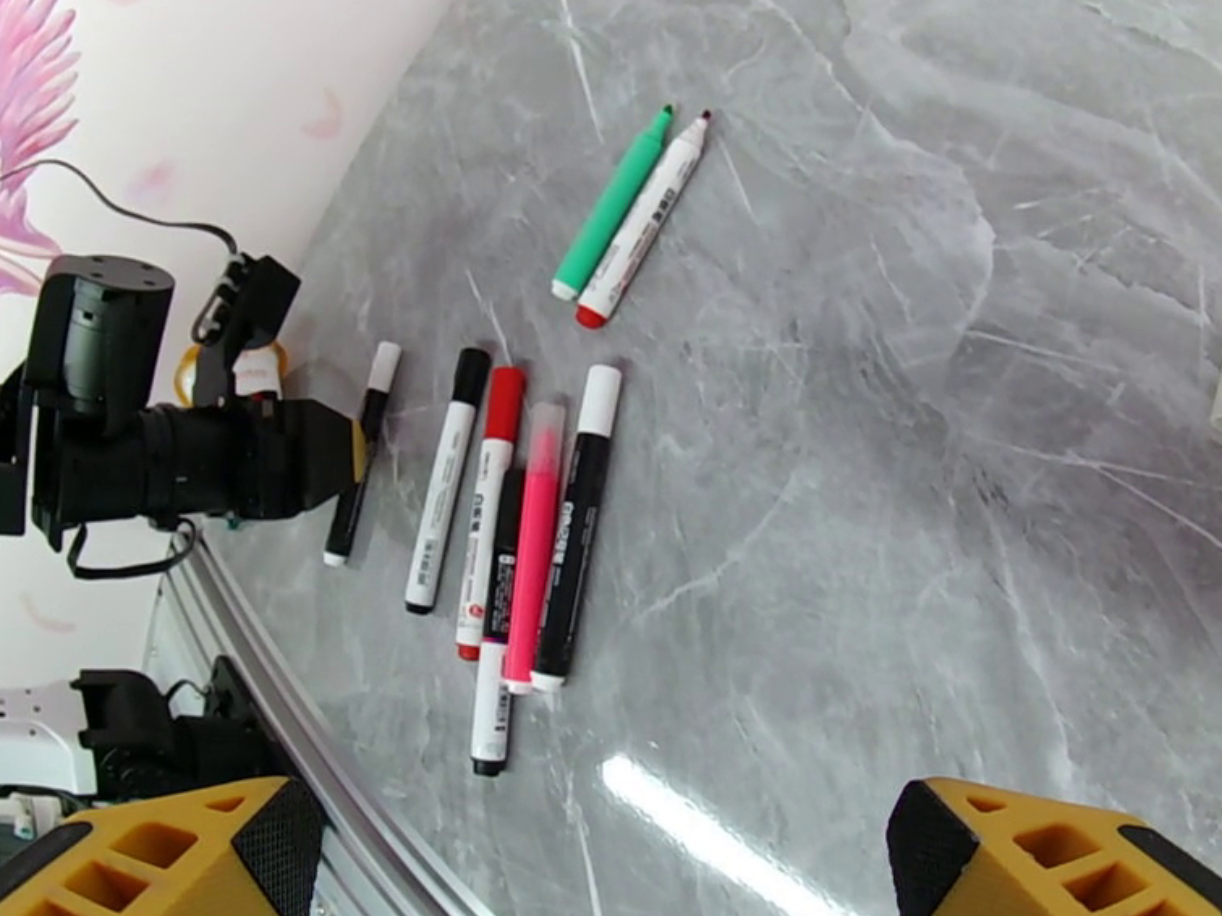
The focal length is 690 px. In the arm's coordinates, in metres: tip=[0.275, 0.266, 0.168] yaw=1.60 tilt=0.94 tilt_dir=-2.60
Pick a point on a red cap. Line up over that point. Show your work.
Red cap: at (509, 381)
Going straight down, the gripper lands at: (867, 739)
Gap right in the picture ~ -0.156 m
Gap up in the picture ~ 0.175 m
Picture right, in the arm's axes = (cos(yaw), sin(yaw)) = (cos(1.60), sin(1.60)) = (-0.029, 1.000)
Picture up, in the arm's axes = (-sin(yaw), cos(yaw)) = (-1.000, -0.029)
Move = gap right * picture right + gap up * picture up = -0.156 * (-0.029, 1.000) + 0.175 * (-1.000, -0.029) = (-0.170, -0.161) m
New position = tip + move = (0.275, 0.266) + (-0.170, -0.161) = (0.105, 0.105) m
Distance to move = sqrt((-0.170)**2 + (-0.161)**2) = 0.234 m
Lined up before the move (within 0.02 m)? 0.234 >= 0.02, so no
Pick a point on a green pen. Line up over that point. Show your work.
Green pen: at (638, 162)
Going straight down, the gripper lands at: (867, 739)
Gap right in the picture ~ -0.072 m
Gap up in the picture ~ 0.276 m
Picture right, in the arm's axes = (cos(yaw), sin(yaw)) = (cos(1.60), sin(1.60)) = (-0.029, 1.000)
Picture up, in the arm's axes = (-sin(yaw), cos(yaw)) = (-1.000, -0.029)
Move = gap right * picture right + gap up * picture up = -0.072 * (-0.029, 1.000) + 0.276 * (-1.000, -0.029) = (-0.274, -0.080) m
New position = tip + move = (0.275, 0.266) + (-0.274, -0.080) = (0.001, 0.186) m
Distance to move = sqrt((-0.274)**2 + (-0.080)**2) = 0.285 m
Lined up before the move (within 0.02 m)? 0.285 >= 0.02, so no
